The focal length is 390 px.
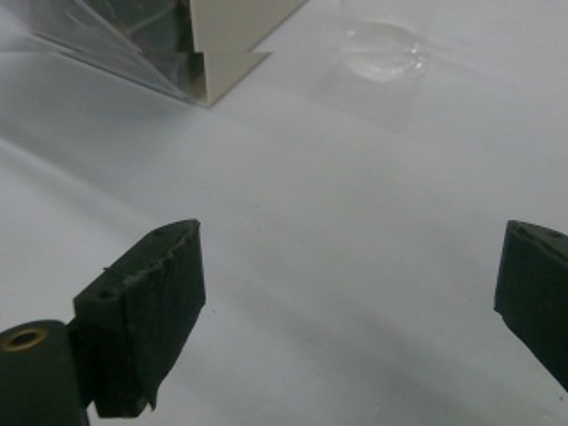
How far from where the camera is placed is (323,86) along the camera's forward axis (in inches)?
8.20

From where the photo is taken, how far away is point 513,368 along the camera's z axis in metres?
0.121

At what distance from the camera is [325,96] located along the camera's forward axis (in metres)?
0.203

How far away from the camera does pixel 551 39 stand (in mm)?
228

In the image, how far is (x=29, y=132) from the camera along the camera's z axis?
19.8cm

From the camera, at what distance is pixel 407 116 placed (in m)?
0.192

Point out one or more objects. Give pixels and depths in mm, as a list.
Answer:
- box (205, 54): 184 mm

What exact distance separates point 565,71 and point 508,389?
0.188 m

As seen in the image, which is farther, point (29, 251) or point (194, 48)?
point (194, 48)

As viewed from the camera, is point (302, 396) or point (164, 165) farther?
point (164, 165)

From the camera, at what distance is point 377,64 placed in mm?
217

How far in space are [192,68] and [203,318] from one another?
12.0cm

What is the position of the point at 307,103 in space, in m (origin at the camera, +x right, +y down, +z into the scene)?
(0.013, -0.057, 0.201)

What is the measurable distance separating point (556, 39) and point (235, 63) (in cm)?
19.9

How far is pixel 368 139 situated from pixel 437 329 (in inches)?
3.70

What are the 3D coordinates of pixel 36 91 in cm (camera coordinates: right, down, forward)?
(-13.2, -6.5, 21.7)

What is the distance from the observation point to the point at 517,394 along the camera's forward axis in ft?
0.383

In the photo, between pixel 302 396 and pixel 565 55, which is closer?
pixel 302 396
